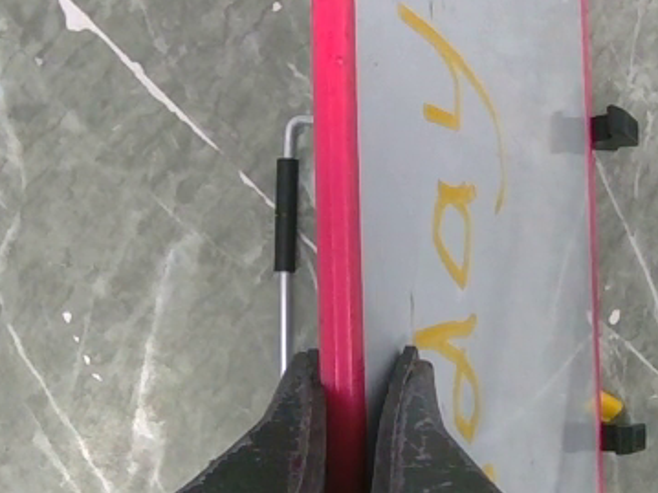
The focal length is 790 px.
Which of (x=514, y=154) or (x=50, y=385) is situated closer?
(x=514, y=154)

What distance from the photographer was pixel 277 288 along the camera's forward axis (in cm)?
37.2

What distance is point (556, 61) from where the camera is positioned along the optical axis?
31.0cm

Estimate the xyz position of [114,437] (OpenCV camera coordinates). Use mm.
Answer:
(-94, 85, 358)

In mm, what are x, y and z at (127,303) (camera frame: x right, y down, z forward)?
(-89, 26, 364)

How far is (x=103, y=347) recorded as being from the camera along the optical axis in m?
0.361

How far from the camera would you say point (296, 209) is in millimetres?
376

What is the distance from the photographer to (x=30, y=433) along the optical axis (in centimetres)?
35.4

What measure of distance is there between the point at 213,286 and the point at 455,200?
8.25 inches

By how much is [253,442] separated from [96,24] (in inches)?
12.52

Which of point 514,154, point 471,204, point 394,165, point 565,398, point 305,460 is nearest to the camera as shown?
point 305,460

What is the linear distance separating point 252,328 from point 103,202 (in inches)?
3.44

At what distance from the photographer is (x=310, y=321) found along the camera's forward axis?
1.216 ft

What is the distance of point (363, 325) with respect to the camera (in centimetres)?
12.8

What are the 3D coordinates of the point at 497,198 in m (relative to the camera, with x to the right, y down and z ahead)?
(0.046, -0.013, 0.213)

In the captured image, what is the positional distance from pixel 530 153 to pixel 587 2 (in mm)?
182

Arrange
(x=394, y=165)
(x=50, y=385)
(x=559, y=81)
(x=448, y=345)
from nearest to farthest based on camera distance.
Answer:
(x=394, y=165) → (x=448, y=345) → (x=559, y=81) → (x=50, y=385)

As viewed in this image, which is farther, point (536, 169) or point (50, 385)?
point (50, 385)

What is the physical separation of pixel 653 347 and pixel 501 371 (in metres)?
0.223

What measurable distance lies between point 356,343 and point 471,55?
103 millimetres

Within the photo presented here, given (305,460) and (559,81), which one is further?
(559,81)

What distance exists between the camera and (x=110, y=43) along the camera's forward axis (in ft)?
1.227

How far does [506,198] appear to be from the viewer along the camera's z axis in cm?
22.1
